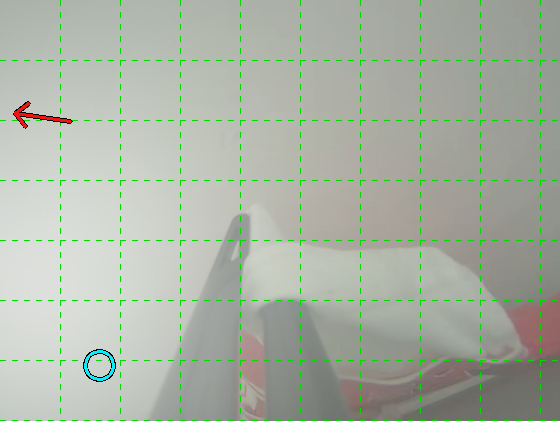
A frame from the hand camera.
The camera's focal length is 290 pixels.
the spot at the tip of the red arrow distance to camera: 22.5 cm.
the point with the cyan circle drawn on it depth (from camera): 33.9 cm.
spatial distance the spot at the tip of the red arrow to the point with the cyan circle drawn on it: 29.6 cm.
